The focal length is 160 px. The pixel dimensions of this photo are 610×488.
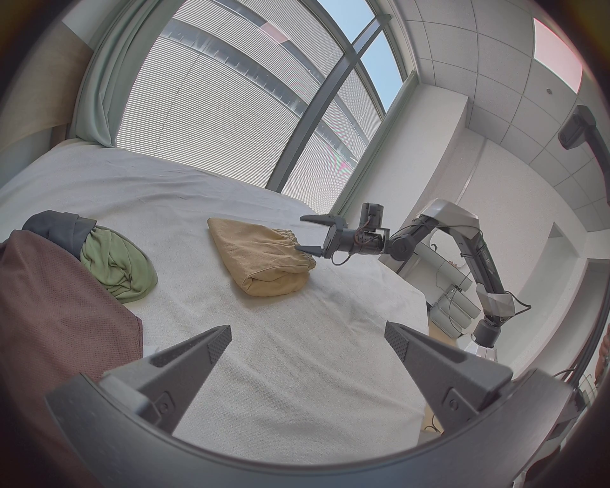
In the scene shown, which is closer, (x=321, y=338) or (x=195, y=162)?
(x=321, y=338)

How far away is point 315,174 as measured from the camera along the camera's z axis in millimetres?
1722

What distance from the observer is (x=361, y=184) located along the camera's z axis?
212.2cm

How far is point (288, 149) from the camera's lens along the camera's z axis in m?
1.41

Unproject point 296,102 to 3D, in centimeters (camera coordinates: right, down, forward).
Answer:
(-7.6, -125.3, 117.3)

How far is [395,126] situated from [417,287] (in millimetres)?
2427

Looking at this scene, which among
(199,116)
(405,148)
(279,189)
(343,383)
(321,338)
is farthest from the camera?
(405,148)

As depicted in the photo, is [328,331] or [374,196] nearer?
[328,331]

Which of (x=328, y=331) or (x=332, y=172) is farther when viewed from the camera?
(x=332, y=172)

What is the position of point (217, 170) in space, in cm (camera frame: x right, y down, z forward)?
(-67.4, -57.1, 110.9)

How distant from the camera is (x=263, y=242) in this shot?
424 mm

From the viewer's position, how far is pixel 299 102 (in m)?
1.19

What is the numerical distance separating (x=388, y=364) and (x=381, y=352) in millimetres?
33

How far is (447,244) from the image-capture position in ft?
6.67

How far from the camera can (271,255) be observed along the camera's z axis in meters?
0.36

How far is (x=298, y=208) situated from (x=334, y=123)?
102.7 centimetres

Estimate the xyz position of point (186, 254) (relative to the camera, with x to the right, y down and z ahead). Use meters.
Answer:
(-0.237, 0.019, 0.286)

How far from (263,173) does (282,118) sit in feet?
1.74

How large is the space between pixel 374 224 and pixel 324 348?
28.9 cm

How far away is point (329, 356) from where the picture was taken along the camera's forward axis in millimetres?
260

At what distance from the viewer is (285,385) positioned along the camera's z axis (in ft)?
0.59

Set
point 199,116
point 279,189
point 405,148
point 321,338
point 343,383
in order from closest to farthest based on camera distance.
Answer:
1. point 343,383
2. point 321,338
3. point 199,116
4. point 279,189
5. point 405,148

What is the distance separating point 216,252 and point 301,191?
5.011ft
